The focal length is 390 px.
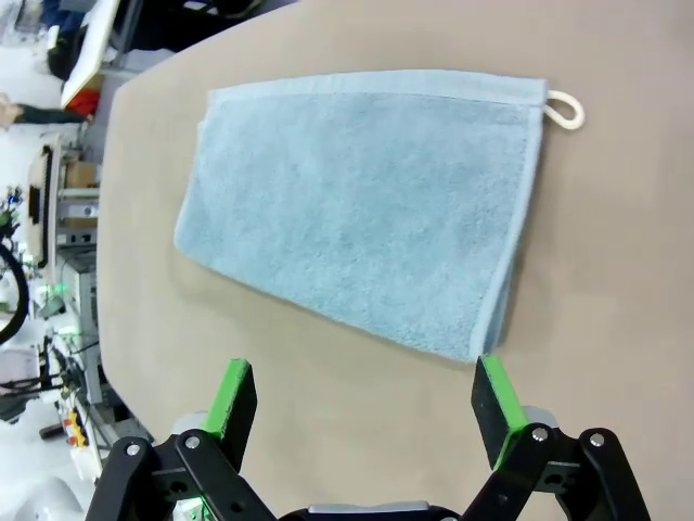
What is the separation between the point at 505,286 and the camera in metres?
0.208

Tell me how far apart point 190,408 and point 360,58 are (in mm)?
450

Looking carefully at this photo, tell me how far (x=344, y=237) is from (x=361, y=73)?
12.4 centimetres

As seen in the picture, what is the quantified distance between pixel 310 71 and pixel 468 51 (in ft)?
0.462

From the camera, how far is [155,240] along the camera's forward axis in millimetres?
494

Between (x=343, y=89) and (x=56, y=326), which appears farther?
(x=56, y=326)

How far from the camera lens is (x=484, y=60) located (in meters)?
0.213

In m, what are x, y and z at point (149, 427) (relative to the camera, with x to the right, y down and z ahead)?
(-0.342, 0.268, 0.575)

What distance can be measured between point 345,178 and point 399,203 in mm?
51

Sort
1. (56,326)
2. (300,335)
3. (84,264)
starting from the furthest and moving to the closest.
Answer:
(84,264) > (56,326) > (300,335)

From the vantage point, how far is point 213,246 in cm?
38.5

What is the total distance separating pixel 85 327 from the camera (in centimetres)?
138.0

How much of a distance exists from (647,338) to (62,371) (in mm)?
2287

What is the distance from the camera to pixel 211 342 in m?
0.413

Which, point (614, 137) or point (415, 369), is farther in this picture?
point (415, 369)

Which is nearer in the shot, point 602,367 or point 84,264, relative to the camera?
point 602,367

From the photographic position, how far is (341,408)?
0.301 m

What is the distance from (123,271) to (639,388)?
0.688 metres

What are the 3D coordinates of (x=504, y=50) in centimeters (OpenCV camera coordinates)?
(9.6, -13.5, 20.3)

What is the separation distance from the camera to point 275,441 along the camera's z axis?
357 millimetres

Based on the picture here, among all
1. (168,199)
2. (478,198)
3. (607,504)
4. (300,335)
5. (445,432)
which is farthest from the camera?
(168,199)

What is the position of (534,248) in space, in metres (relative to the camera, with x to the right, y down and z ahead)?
(0.104, -0.012, 0.205)

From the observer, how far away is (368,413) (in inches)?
11.20
